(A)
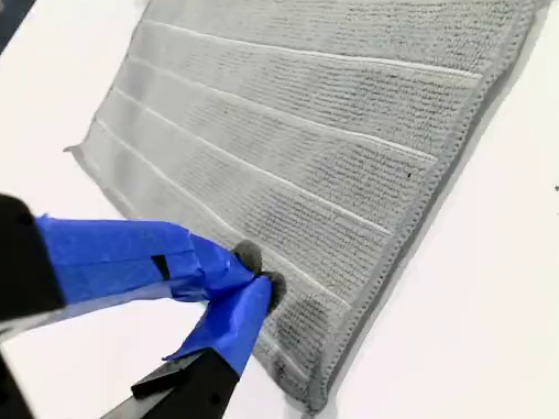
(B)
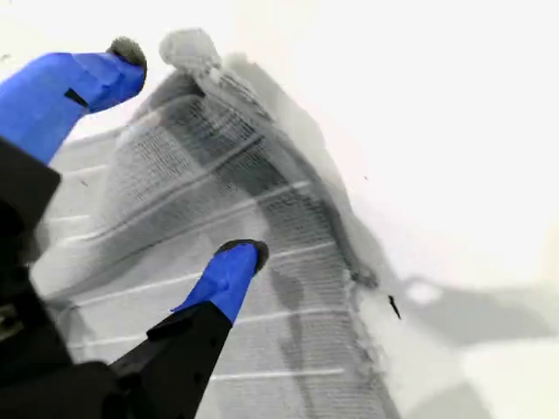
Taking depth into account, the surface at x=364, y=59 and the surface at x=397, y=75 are 0.013 meters apart.
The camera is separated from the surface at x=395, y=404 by 0.155 meters.
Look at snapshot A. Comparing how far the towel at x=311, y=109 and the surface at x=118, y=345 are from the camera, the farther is the surface at x=118, y=345.
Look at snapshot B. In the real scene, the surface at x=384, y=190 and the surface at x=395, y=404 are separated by 0.084 meters, point to point.
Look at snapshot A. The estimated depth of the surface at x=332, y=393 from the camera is 0.138 meters.
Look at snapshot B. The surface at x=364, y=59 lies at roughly 0.139 meters from the camera.
